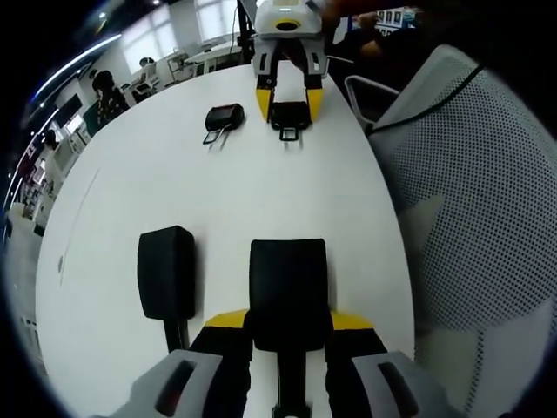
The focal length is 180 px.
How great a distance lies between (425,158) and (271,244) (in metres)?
0.169

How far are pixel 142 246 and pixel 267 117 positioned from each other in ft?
0.710

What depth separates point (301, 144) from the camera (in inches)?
7.91

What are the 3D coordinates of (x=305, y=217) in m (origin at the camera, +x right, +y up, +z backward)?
(0.017, 0.003, -0.157)

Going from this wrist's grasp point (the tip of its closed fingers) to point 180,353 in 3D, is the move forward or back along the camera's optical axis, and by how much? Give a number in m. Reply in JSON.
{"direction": "back", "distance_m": 0.064}

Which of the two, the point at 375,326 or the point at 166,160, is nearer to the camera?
the point at 375,326

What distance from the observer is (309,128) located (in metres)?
0.216

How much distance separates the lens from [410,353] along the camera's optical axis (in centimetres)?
9.5

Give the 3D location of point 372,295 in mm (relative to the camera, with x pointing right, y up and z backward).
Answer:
(67, -58, -123)

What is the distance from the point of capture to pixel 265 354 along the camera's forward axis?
0.107 m

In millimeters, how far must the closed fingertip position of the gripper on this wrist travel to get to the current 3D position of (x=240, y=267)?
51

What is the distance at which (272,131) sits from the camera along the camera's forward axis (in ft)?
0.711

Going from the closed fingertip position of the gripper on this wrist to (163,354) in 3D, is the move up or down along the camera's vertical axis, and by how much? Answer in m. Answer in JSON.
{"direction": "down", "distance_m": 0.060}

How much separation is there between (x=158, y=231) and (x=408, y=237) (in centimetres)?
23.4

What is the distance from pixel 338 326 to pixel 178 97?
550 millimetres

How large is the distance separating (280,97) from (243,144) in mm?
143

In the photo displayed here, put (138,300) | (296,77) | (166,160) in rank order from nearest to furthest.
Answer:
(138,300) → (166,160) → (296,77)

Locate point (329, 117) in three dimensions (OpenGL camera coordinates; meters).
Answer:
(0.061, 0.149, -0.229)

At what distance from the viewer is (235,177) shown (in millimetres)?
182

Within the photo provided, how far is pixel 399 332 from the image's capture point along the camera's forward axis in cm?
10.6

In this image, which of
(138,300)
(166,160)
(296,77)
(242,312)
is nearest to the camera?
(242,312)

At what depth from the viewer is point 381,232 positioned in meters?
0.146

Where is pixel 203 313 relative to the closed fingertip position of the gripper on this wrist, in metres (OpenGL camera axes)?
(-0.070, -0.015, -0.007)

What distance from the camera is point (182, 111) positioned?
28.6 cm

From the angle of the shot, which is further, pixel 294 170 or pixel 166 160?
pixel 166 160

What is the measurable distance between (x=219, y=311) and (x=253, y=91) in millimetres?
360
